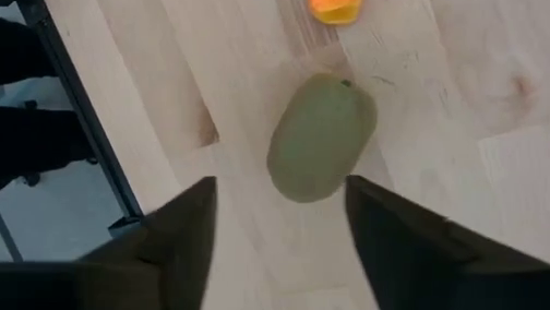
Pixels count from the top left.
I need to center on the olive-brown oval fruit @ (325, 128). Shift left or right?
Right.
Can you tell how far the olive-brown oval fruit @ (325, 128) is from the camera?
About 6.4 inches.
